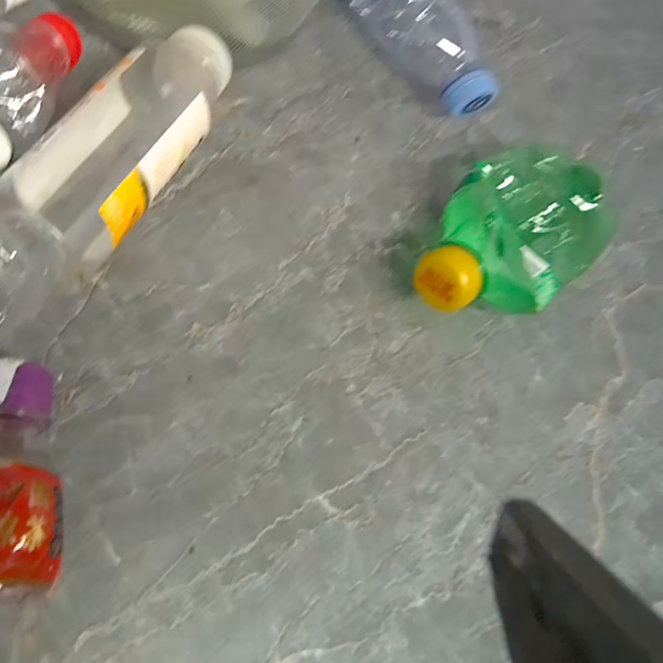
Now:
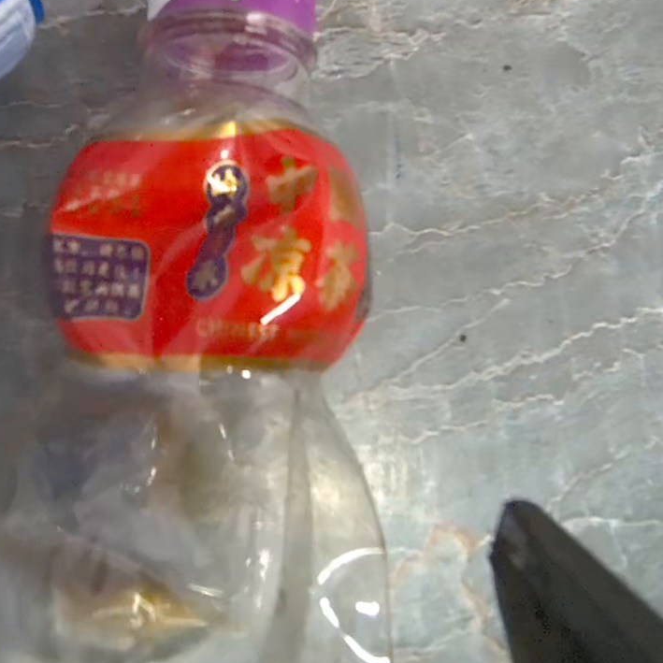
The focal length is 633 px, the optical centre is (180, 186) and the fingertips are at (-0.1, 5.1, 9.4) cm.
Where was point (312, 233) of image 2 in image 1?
[22, 513]
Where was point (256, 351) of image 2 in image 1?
out of view
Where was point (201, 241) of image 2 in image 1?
out of view
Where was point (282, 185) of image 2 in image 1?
[11, 492]
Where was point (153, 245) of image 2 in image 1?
out of view
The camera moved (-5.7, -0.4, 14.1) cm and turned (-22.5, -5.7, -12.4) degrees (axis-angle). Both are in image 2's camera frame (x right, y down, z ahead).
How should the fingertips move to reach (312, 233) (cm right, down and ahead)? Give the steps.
Same point in image 1: (22, 513)
Lens distortion: small
Without the rotation = (22, 513) rotated by (22.5, 5.7, 12.4) degrees = (67, 208)
Shift in x = 67 - 312 = -245 px
Pixels from centre = 67 - 180 = -113 px
Depth = (focal length × move right - pixels from centre × move ahead) / shift = (633 × (-5.7) - (-113) × 14.1) / (-245) = (-3608.1 - (-1593.3)) / (-245) = -2014.8 / (-245) = 8.2 cm
Right of the camera = (x - centre x) × depth / focal length = (312 - 180) × 8.2 / 633 = 1.7 cm
Down from the camera = (y - centre y) × depth / focal length = (233 - 186) × 8.2 / 633 = 0.6 cm
From the fingertips = (right, down, depth) - fingertips = (1.7, 0.6, 8.2) - (-0.1, 5.1, 9.4) = (1.8, -4.5, -1.2) cm
Would the fingertips close on that exact spot? no
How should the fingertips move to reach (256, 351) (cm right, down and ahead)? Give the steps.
Same point in image 1: out of view, so can't triangulate
Depth by eye ≈ 8.7 cm
Right of the camera ≈ 1.1 cm
Down from the camera ≈ 2.1 cm
From the fingertips = (right, down, depth) - fingertips = (1.1, 2.1, 8.7) - (-0.1, 5.1, 9.4) = (1.2, -3.0, -0.7) cm
Would the fingertips close on that exact spot? no
